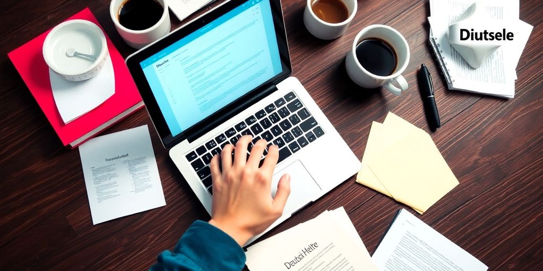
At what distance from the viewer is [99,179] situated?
2.54 ft

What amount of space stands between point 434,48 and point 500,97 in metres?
0.18

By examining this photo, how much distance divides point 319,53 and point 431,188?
36cm

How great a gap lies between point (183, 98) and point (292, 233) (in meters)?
0.32

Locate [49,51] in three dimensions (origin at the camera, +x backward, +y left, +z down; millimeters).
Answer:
(-742, 401, -153)

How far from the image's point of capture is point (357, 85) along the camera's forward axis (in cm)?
85

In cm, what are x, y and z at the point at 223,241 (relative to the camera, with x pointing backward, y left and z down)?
(-67, 8, 17)

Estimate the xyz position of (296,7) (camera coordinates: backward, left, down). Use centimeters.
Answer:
(-88, -5, -27)

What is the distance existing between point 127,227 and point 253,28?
0.43 meters

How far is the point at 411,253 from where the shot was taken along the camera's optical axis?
799 millimetres

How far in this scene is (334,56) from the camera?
864 mm

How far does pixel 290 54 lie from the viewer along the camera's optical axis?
0.86m

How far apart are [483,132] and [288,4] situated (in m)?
0.49

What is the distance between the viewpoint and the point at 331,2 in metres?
0.84

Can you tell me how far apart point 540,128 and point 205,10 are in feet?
2.46

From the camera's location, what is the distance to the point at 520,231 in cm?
84

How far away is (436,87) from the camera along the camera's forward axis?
0.87 meters

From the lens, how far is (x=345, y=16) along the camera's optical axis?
0.83 metres
